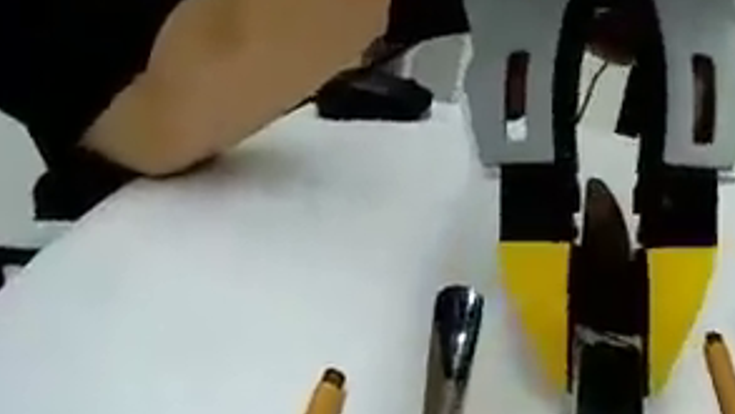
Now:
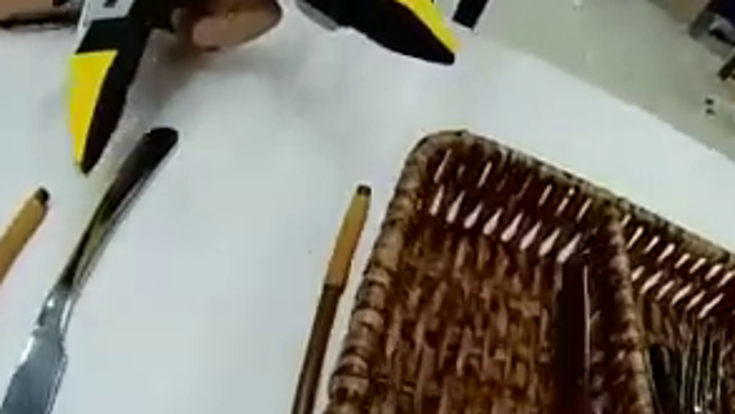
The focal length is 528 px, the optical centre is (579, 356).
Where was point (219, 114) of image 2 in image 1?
hidden
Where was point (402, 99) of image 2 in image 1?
hidden
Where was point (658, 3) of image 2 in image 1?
out of view
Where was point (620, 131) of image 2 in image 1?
out of view
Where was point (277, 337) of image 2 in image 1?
out of view
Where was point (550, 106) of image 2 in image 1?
out of view
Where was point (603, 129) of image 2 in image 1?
out of view
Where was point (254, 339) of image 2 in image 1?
out of view
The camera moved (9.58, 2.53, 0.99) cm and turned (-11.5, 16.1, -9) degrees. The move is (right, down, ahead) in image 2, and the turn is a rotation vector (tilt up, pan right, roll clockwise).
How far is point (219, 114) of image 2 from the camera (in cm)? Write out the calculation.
Match in image 1: hidden, so can't triangulate
Depth ≈ 20.0 cm
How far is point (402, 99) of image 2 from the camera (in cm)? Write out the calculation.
Match in image 1: hidden, so can't triangulate
Depth ≈ 28.4 cm
